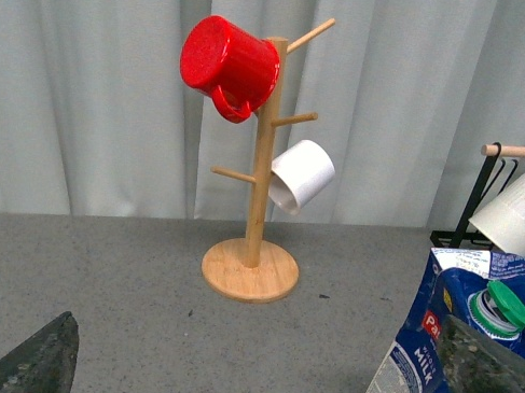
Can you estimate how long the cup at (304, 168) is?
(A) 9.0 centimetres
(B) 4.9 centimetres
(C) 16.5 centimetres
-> A
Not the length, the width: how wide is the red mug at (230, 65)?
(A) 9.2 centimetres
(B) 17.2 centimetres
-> A
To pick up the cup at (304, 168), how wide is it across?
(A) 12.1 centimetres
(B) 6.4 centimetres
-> B
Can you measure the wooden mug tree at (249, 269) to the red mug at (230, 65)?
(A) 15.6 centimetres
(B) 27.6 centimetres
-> B
